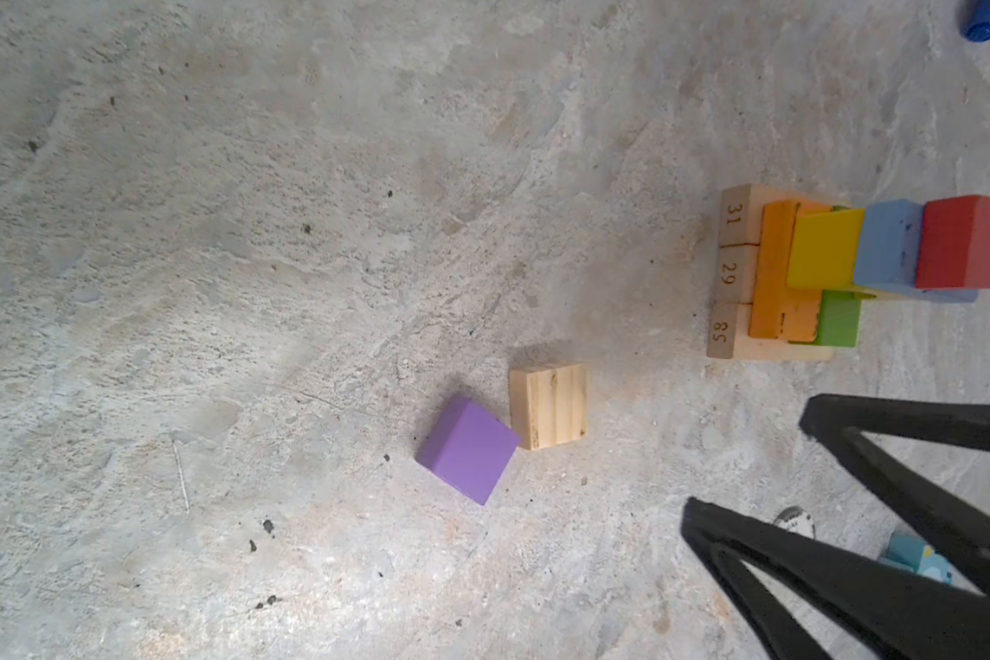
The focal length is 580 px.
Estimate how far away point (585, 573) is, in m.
0.275
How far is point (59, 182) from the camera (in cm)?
17.1
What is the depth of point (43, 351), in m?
0.175
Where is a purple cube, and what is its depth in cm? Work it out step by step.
Location: (467, 451)
Opposite edges: (448, 484), (491, 412)
Apparent size = √((491 − 448)² + (484 − 412)²) = 84 px
Real size ≈ 3.0 cm
Depth = focal length × real size ÷ apparent size = 580 × 3.0 ÷ 84 = 20.7 cm
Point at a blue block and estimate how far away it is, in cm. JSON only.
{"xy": [888, 249], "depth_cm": 22.1}
